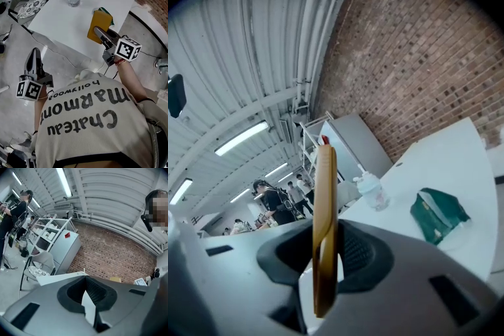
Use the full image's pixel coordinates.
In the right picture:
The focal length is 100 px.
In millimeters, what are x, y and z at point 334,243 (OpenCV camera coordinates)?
(0, 64, 73)

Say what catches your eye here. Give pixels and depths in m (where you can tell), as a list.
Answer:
- green pouch (437, 211)
- clear bottle (371, 190)
- calculator (325, 196): 0.083 m

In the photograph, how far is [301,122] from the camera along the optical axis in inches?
64.41

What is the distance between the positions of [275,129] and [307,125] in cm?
156.0

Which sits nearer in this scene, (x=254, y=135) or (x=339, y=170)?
(x=339, y=170)

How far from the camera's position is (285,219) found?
4.217ft

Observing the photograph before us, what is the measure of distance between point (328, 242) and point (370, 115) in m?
1.559

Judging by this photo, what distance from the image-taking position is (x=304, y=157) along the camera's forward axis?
309.7 centimetres

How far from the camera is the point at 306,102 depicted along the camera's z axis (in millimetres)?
1930

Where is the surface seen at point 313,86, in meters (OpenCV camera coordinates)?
(-0.430, -1.661, 1.641)

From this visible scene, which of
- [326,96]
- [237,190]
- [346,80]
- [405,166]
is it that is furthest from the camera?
[237,190]

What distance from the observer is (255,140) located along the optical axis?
2.236m

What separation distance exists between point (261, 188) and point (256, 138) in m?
1.744

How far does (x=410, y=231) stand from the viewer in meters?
0.214

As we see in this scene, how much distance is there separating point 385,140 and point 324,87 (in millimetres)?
1491

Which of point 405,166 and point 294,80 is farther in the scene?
point 294,80

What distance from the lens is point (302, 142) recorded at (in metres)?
2.694

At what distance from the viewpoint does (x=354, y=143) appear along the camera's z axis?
3.942 ft
